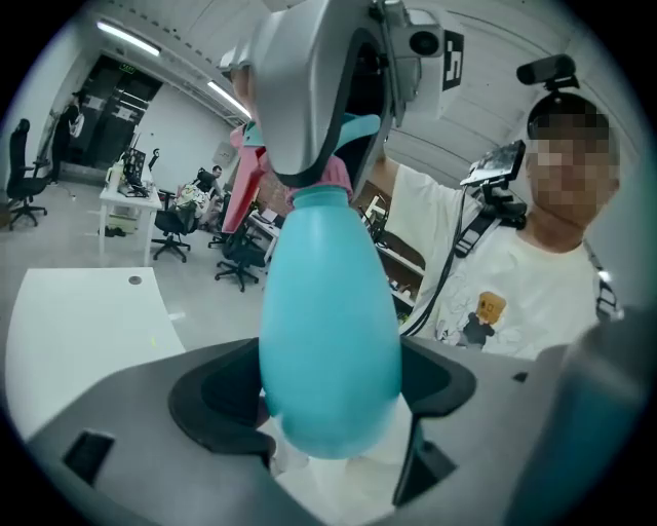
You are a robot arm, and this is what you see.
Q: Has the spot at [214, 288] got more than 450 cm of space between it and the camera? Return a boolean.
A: False
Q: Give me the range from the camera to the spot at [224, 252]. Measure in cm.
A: ~198.1 cm.
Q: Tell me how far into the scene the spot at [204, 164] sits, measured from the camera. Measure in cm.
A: ~349.6 cm.
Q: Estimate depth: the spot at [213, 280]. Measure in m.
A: ~1.979 m.
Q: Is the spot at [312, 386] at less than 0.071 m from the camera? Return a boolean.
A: True
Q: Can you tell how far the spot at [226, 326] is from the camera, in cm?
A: ~150.9 cm.
